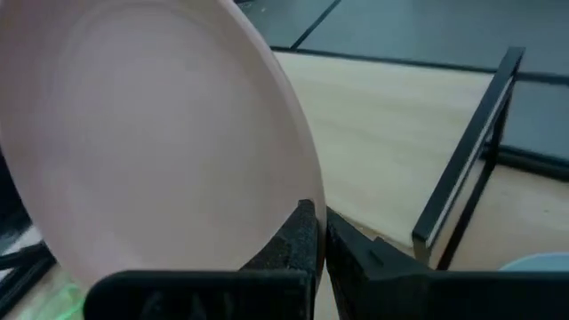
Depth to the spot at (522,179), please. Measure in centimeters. 34.7 centimetres, roughly.
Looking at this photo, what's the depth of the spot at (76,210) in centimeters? The depth is 17.1 centimetres.
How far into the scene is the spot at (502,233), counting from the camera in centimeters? It's 32.2 centimetres away.
